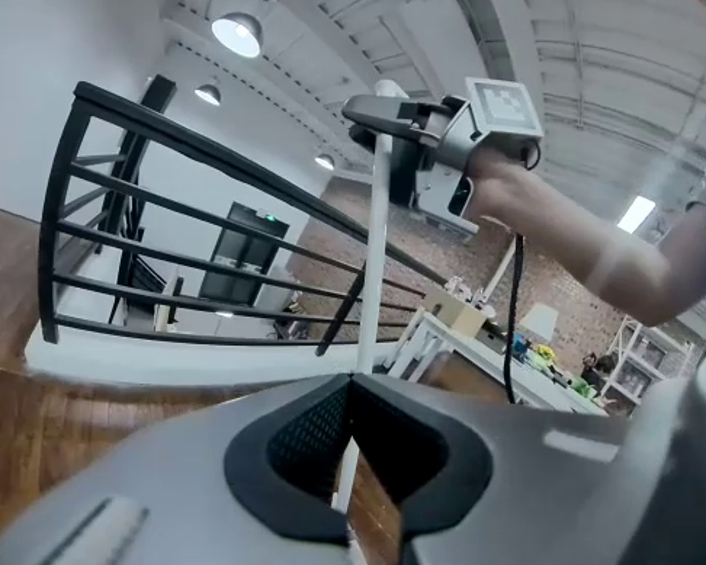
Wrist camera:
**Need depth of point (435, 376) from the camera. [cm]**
231.2 centimetres

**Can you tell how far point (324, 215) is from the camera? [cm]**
93.7 centimetres

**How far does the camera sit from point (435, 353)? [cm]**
151.6 centimetres

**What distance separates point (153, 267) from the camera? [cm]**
368.5 centimetres

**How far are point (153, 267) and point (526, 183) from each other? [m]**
5.667 metres

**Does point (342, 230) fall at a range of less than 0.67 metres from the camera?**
no

